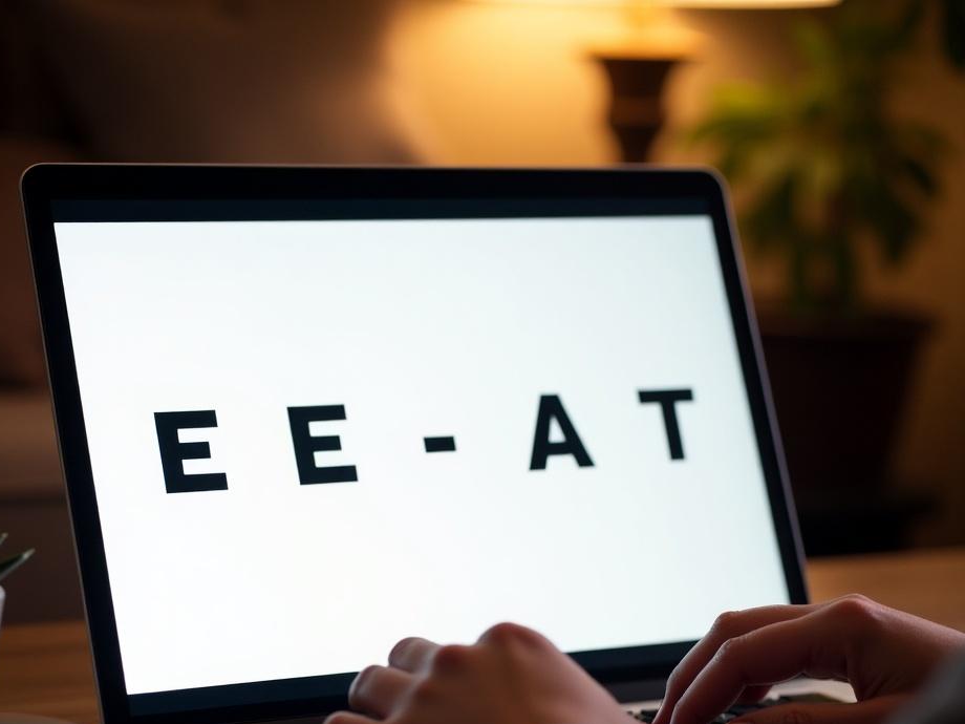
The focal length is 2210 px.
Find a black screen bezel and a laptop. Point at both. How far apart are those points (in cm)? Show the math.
Black screen bezel: at (349, 203), depth ≈ 96.8 cm
Laptop: at (395, 467), depth ≈ 95.2 cm
Gap in the image plane ≈ 11.9 cm
Depth gap = 96.8 − 95.2 = 1.6 cm
Total distance = √(gap in the image plane² + depth gap²) = √(11.9² + 1.6²) = 12.0 cm
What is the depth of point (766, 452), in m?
1.028
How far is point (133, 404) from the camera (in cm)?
90.1
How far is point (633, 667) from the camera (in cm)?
96.9
